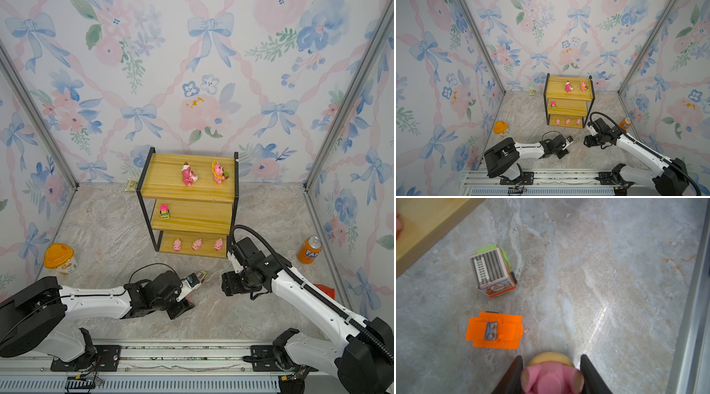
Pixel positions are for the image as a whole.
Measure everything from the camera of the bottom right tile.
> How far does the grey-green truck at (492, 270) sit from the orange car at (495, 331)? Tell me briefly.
Just about 4.7 centimeters.
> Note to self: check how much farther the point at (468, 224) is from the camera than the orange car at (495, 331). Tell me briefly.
5.2 centimeters more distance.
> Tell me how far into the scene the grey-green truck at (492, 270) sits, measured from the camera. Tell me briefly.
9.0 centimeters or so.
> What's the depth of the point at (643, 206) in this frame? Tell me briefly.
16.6 centimeters from the camera.
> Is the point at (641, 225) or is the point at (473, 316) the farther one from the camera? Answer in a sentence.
The farther one is the point at (641, 225).
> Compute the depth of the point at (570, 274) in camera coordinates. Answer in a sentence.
Its depth is about 13.5 centimeters.
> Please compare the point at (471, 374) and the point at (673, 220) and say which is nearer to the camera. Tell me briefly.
The point at (471, 374), it seems.
